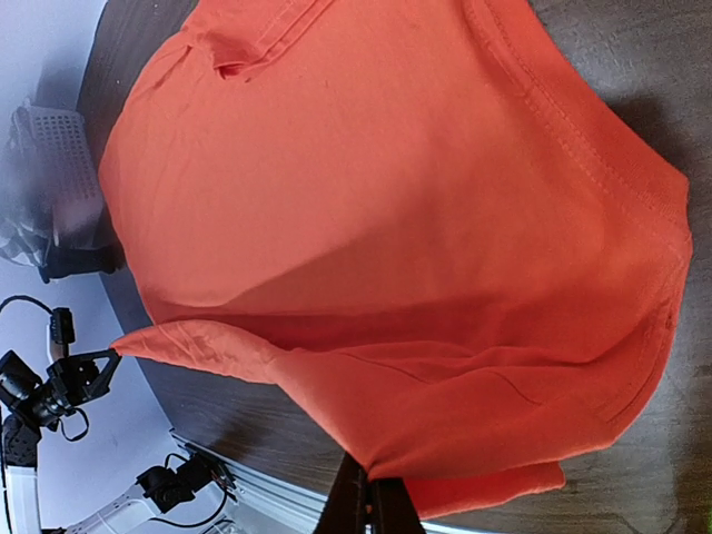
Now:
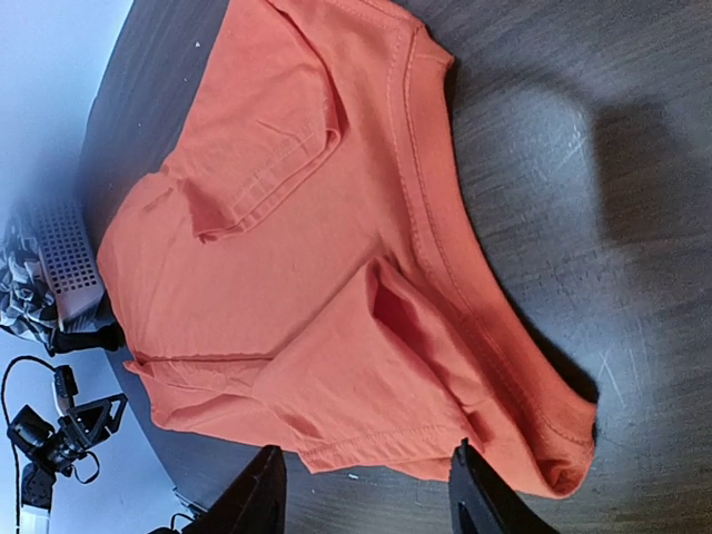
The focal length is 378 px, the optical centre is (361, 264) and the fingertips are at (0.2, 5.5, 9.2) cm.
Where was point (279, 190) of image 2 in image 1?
[314, 7]
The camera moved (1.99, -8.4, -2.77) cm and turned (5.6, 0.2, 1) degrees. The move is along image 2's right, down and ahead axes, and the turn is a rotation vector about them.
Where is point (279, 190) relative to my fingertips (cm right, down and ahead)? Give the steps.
In image 1: (314, 7)
Lens distortion: too large to triangulate
Estimated depth ~ 22.3 cm
Right of the camera ~ -5.0 cm
Down from the camera ~ -4.5 cm
From the fingertips = (right, down, depth) - fingertips = (-5.0, -4.5, 22.3) - (0.2, 5.5, 9.2) = (-5.2, -10.0, 13.1) cm
Would closing now pinch that exact spot? no
